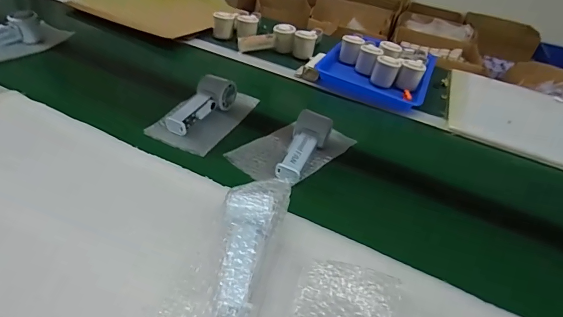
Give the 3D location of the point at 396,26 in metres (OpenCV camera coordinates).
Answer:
(0.699, -0.801, 2.265)

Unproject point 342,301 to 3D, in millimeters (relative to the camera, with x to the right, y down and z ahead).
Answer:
(67, 156, 408)

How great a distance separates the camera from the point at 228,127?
2.213ft

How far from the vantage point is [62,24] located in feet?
3.872

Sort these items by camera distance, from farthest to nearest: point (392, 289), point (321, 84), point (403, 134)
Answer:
point (321, 84) > point (403, 134) > point (392, 289)

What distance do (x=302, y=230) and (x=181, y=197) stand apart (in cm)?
19.1

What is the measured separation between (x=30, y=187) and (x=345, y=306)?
44.4cm

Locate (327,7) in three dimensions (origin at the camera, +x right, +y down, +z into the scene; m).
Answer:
(0.310, -1.008, 2.494)

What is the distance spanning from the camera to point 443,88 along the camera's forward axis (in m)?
0.899

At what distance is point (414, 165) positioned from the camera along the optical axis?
2.464 ft

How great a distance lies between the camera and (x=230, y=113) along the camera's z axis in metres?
0.709

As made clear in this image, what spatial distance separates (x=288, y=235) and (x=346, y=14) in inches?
89.51

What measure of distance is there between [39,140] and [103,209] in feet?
0.457

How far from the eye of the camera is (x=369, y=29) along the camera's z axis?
2.363 meters

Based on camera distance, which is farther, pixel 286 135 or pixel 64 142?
pixel 286 135

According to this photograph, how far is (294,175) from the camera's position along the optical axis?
1.866 feet

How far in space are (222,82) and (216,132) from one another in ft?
0.334

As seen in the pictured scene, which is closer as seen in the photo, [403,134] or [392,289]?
[392,289]

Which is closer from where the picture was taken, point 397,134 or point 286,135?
point 286,135

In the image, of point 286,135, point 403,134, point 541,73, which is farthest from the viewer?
point 541,73

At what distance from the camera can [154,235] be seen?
1.721ft

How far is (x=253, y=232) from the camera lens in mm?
417

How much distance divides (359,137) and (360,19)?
184.8 cm
